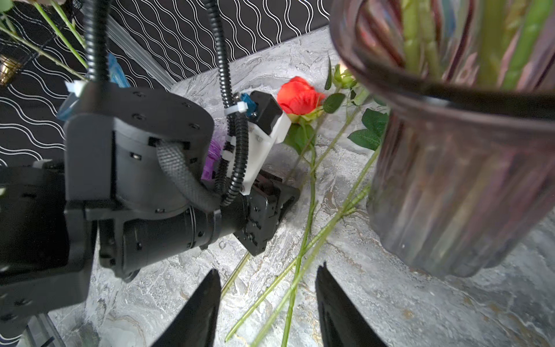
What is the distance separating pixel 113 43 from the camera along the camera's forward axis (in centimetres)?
63.0

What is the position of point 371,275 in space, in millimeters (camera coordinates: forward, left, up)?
(200, -108, -104)

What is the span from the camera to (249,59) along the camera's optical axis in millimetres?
531

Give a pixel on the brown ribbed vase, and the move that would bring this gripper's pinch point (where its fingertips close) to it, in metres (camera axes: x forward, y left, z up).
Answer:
(451, 179), offset (-0.019, -0.072, 0.046)

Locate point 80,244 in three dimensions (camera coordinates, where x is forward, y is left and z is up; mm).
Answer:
(107, 103, -39)

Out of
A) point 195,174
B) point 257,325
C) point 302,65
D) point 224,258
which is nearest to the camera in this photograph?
point 195,174

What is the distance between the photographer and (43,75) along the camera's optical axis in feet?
1.633

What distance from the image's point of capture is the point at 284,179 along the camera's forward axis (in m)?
0.304

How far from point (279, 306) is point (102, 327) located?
36.1 centimetres

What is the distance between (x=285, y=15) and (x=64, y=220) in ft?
1.780

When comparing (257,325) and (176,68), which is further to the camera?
(176,68)

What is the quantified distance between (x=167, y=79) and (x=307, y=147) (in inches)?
27.74

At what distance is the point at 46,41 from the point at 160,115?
70.7cm

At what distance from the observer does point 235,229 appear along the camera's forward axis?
195 millimetres

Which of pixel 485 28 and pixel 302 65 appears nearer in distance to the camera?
pixel 485 28

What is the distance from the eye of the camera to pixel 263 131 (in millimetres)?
186

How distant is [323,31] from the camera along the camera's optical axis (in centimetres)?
42.3

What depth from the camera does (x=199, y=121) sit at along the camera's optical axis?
116 millimetres
